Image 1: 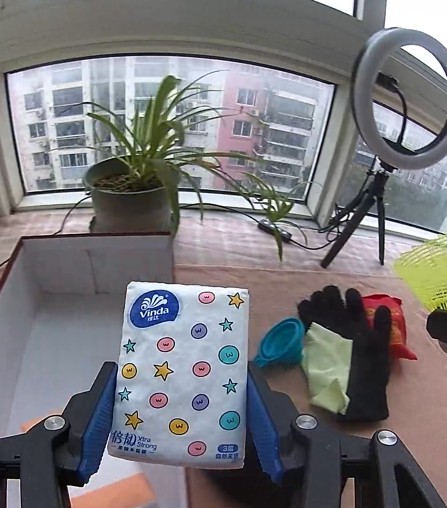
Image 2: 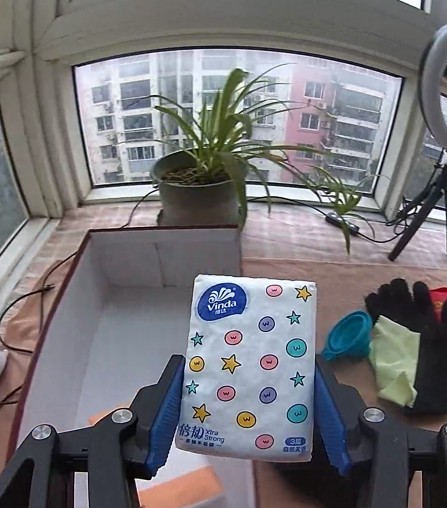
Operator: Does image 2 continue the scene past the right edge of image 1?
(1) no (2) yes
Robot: 1
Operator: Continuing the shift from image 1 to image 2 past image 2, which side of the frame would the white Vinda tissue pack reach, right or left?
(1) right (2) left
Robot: 1
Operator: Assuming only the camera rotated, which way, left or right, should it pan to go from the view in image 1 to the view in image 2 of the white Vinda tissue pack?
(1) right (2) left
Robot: 2
